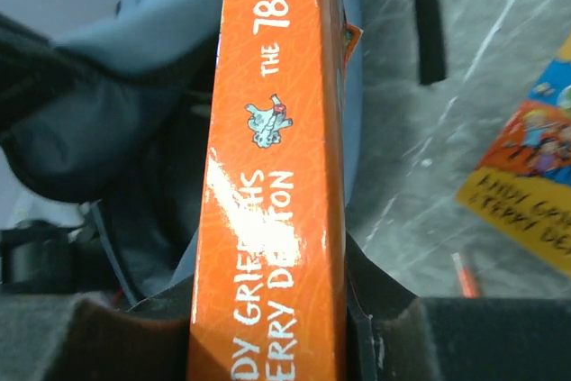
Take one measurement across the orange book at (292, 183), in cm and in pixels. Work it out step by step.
Actual span ≈ 2.4 cm
Edge pixels: (203, 182), (342, 185)
Span in the image = √((342 − 203)² + (185 − 182)²) = 139 px
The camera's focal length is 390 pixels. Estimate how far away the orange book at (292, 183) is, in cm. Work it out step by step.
Distance = focal length × actual span ÷ span in the image = 390 × 2.4 ÷ 139 = 6.7 cm
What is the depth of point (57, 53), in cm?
22.3
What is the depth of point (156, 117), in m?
0.277
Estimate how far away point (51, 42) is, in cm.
22.4
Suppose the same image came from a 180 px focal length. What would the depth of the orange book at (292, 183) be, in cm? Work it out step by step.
Distance = focal length × actual span ÷ span in the image = 180 × 2.4 ÷ 139 = 3.1 cm
